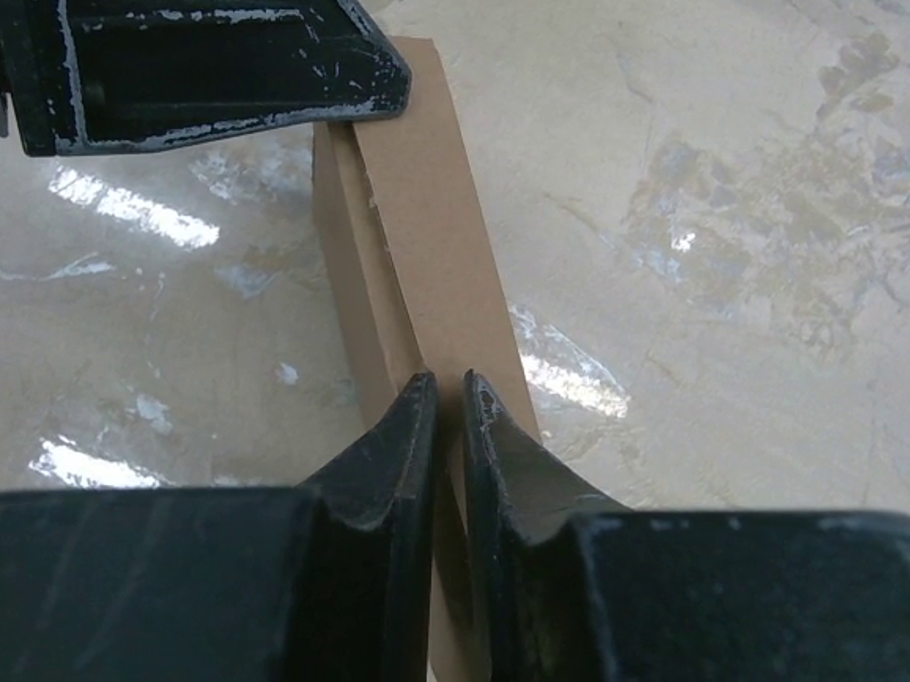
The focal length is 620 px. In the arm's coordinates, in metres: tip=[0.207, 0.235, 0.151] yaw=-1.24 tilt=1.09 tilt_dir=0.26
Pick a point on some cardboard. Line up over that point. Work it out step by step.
Cardboard: at (416, 284)
Where the gripper would land: (447, 389)
Error right in the image ≈ -0.009 m
Error up in the image ≈ 0.026 m
Image right, in the arm's axes = (cos(yaw), sin(yaw)) = (cos(-1.24), sin(-1.24)) = (0.325, -0.946)
Image up, in the arm's axes = (-sin(yaw), cos(yaw)) = (0.946, 0.325)
Move = error right × image right + error up × image up = -0.009 × (0.325, -0.946) + 0.026 × (0.946, 0.325) = (0.022, 0.017) m
Goal = tip + move = (0.207, 0.235) + (0.022, 0.017) = (0.229, 0.252) m
Length of the move = √(0.022² + 0.017²) = 0.028 m
Lined up already (within 0.02 m)? 0.028 ≥ 0.02, so no
